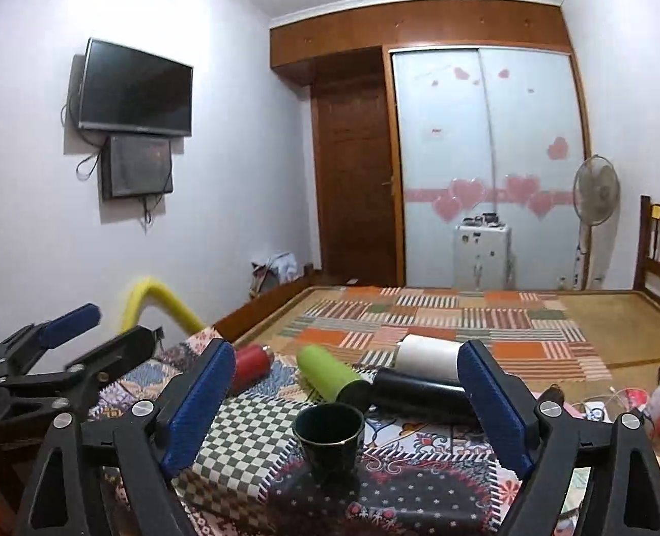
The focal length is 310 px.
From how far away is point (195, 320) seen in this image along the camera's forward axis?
164.2cm

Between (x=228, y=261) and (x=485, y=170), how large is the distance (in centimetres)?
189.7

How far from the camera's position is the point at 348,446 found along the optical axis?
0.265 metres

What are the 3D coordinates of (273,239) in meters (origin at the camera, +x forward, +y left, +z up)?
(2.547, 0.467, 0.234)

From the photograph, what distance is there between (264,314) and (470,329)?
82.7 centimetres

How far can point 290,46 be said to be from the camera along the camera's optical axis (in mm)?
2214

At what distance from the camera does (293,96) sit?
9.090ft

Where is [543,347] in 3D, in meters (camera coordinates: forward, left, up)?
(0.833, -0.692, -0.265)

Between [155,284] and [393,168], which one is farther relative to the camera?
[393,168]

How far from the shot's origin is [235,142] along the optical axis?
2.013m

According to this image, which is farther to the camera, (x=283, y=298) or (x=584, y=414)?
(x=283, y=298)

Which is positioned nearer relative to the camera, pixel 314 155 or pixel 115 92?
pixel 115 92

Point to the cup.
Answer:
[330, 439]

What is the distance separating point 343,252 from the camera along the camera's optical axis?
318.8 centimetres

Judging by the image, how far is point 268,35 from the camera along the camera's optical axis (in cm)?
222.7

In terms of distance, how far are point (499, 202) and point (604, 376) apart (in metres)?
1.670

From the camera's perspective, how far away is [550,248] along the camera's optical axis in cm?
190.6

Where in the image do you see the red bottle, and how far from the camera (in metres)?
(251,366), 0.524 metres

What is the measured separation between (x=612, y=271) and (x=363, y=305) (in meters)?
1.673
